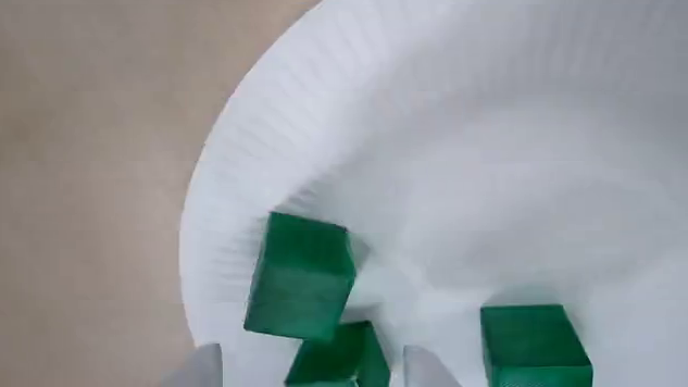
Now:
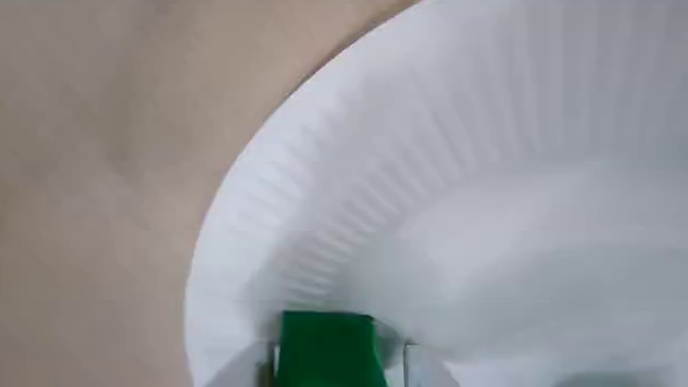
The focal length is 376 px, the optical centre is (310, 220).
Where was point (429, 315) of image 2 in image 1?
[396, 231]
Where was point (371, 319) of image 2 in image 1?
[346, 229]
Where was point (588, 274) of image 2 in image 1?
[523, 198]
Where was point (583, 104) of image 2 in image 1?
[528, 50]
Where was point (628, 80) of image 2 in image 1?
[563, 33]
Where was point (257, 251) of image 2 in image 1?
[257, 162]
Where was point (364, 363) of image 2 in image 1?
[341, 259]
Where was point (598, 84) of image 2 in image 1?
[540, 33]
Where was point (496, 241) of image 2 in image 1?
[454, 166]
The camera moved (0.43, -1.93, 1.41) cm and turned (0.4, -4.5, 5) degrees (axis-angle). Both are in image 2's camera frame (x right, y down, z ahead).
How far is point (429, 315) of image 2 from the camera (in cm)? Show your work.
In image 1: (396, 231)
Lens distortion: small
Corrected for the turn = (396, 231) rotated by (-0.4, 4.5, -5) degrees = (428, 225)
Parallax in y = 225 - 315 = -90 px
Pixels from centre = 225 - 220 = 5 px
Depth = (focal length * move down - pixels from centre * move ahead) / parallax = (376 * (-1.93) - 5 * 1.41) / (-90) = (-725.68 - 7.05) / (-90) = -732.73 / (-90) = 8.1 cm
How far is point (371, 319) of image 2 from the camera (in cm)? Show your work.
In image 1: (346, 229)
Lens distortion: small
Corrected for the turn = (346, 229) rotated by (-0.4, 4.5, -5) degrees = (377, 227)
Parallax in y = 227 - 319 = -92 px
Pixels from centre = 227 - 220 = 7 px
Depth = (focal length * move down - pixels from centre * move ahead) / parallax = (376 * (-1.93) - 7 * 1.41) / (-92) = (-725.68 - 9.87) / (-92) = -735.55 / (-92) = 8.0 cm
